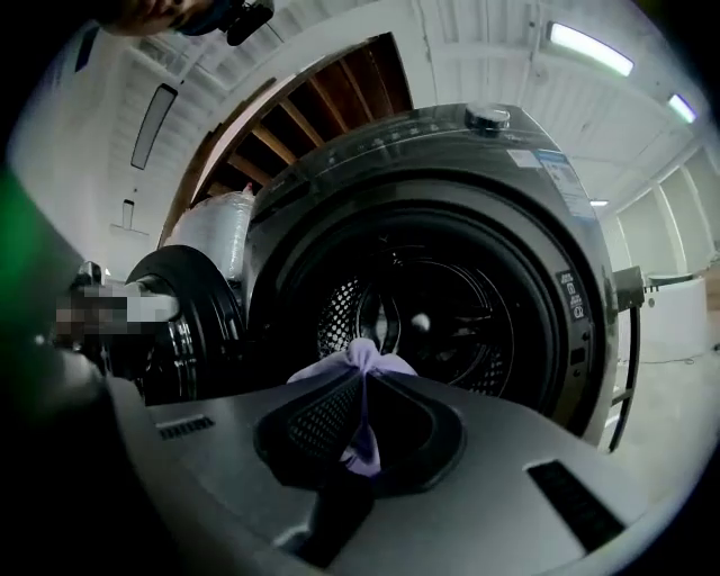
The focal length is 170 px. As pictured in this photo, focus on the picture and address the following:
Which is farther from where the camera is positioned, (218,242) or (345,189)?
(218,242)

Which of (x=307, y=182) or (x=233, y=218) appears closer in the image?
(x=307, y=182)

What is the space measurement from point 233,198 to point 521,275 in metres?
0.872

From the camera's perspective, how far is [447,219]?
17.1cm

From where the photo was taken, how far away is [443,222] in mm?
173

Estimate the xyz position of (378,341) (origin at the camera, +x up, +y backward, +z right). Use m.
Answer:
(-0.214, -0.660, 0.053)

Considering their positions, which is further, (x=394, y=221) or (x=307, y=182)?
(x=307, y=182)

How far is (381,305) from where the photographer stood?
26.47 inches

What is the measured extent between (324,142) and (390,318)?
1.634 metres

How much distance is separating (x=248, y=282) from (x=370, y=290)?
460mm

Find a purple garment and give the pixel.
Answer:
[361,354]

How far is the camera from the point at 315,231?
0.761 ft

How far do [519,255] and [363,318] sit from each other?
575mm

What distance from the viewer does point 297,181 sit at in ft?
0.854

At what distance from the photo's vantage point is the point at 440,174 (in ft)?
0.553

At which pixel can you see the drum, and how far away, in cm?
(450, 314), 56.3 cm

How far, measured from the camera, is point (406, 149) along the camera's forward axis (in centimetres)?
18.3

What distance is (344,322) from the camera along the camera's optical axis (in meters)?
0.609

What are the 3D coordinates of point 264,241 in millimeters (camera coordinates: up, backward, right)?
(83, -274, -180)
